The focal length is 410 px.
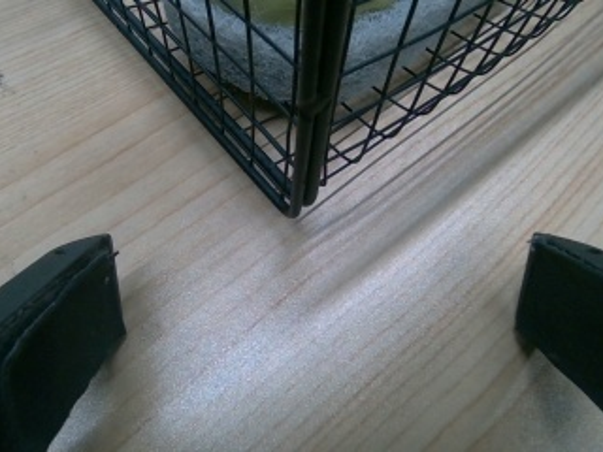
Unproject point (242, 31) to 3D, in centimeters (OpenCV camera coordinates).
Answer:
(-1.5, -4.8, 9.9)

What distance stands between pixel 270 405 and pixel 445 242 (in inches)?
2.41

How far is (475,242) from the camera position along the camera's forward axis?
11.2 cm

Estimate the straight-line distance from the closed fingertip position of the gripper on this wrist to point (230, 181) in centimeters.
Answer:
3.0

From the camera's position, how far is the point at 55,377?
0.061 m

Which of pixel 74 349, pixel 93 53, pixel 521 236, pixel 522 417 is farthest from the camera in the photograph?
pixel 93 53

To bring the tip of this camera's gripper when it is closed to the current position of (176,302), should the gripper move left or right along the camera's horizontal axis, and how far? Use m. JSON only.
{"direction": "left", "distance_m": 0.033}

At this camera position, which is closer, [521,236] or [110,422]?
[110,422]

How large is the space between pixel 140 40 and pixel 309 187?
0.089 metres

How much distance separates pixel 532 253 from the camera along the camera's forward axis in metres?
0.085

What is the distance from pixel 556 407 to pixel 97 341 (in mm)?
99

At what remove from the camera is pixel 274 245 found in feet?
0.354

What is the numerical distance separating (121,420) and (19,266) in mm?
49

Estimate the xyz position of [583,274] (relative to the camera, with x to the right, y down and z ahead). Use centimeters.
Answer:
(4.9, 0.8, 7.4)

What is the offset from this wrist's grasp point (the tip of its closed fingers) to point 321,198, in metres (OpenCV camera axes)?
(0.003, -0.015, 0.001)

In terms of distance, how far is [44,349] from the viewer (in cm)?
5.8

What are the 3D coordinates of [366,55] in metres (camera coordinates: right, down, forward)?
(0.017, -0.044, 0.107)

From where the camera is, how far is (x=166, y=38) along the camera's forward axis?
4.90 inches

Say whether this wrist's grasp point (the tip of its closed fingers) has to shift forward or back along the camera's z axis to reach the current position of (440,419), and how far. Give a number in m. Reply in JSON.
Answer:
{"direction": "back", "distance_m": 0.022}

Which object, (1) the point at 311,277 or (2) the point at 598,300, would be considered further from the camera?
(1) the point at 311,277

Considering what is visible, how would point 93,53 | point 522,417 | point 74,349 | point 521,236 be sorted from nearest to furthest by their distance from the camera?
1. point 74,349
2. point 522,417
3. point 521,236
4. point 93,53

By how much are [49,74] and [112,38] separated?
0.025 meters

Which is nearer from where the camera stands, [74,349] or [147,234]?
[74,349]

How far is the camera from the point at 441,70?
13.5 cm

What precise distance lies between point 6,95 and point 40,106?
0.013 metres

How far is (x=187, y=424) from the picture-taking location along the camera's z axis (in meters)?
0.087

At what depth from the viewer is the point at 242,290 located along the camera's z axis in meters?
0.102
